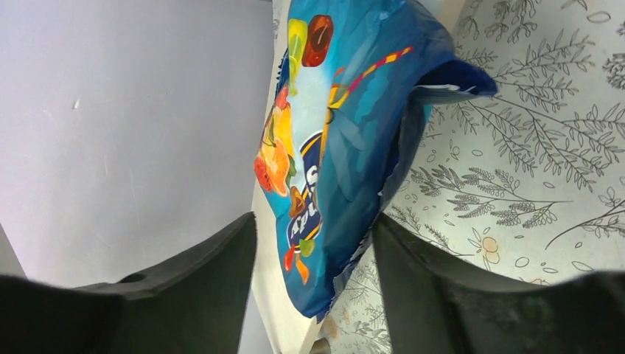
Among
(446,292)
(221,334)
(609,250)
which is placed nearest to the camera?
(446,292)

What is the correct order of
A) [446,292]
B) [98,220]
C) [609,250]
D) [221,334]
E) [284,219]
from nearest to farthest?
[446,292] → [221,334] → [609,250] → [284,219] → [98,220]

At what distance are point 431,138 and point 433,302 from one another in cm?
19.3

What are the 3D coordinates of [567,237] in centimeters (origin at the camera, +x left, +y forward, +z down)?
(-13.5, 16.9, 3.0)

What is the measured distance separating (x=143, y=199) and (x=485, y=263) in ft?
1.525

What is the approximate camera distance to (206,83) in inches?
19.69

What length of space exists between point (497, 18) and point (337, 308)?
0.339 metres

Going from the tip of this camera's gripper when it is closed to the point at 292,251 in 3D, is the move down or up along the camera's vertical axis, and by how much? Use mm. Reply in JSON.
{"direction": "down", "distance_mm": 25}

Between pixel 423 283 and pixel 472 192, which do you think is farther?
pixel 472 192

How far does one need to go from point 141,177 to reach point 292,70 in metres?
0.386

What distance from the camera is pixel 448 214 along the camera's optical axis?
0.236m

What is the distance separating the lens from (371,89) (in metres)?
0.124

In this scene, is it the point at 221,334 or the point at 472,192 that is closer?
the point at 221,334

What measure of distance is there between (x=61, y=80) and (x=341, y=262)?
47.9cm

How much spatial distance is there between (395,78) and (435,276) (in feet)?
0.238

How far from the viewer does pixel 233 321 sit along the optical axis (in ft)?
0.351

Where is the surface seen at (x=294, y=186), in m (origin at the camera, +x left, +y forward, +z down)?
(0.014, 0.206, 0.004)

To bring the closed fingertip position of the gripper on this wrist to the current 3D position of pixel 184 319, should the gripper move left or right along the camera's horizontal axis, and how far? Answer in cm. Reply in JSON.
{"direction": "left", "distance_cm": 2.8}

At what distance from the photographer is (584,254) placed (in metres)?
0.163

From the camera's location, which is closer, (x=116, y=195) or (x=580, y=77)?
(x=580, y=77)

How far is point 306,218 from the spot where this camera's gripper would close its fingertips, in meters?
0.037

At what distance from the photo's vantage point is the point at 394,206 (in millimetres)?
288

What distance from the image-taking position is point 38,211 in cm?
42.8

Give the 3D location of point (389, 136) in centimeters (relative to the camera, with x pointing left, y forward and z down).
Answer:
(-2.7, 11.8, -1.6)

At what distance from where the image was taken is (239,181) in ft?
1.779

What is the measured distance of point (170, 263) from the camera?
8.8 cm

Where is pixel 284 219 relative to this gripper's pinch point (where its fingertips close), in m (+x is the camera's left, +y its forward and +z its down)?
(0.020, 0.066, 0.008)
